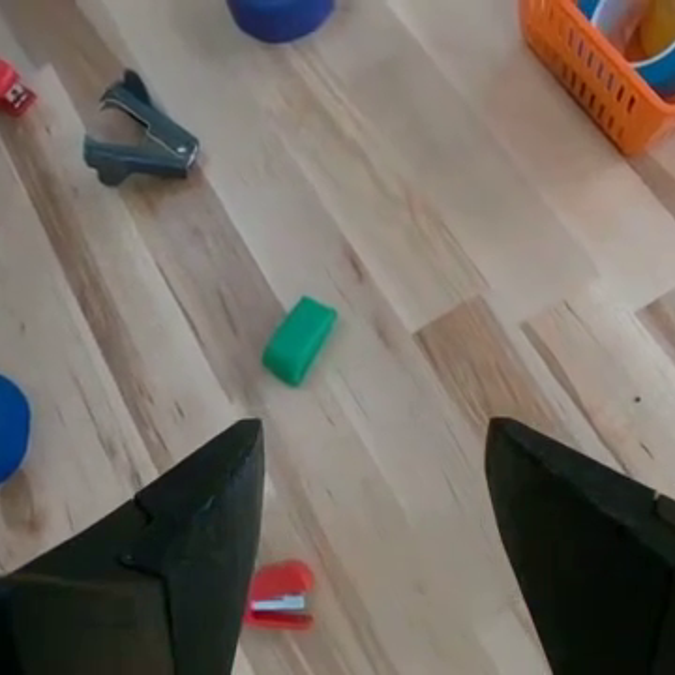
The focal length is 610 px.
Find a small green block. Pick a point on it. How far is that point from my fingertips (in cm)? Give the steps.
Where the fingertips would meet: pixel (385, 442), depth: about 10.9 cm
Small green block: pixel (300, 336), depth: about 27.0 cm
Forward = object depth - fingertip depth = 27.0 - 10.9 = 16.1 cm
Right of the fingertips: about -2.2 cm
Down from the fingertips: about -2.0 cm
Straight-line distance = sqrt(forward^2 + right^2 + down^2) = sqrt(16.1^2 + (-2.2)^2 + (-2.0)^2) = 16.4 cm
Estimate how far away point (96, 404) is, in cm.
29.1
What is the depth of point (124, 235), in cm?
31.4
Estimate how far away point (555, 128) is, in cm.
30.2
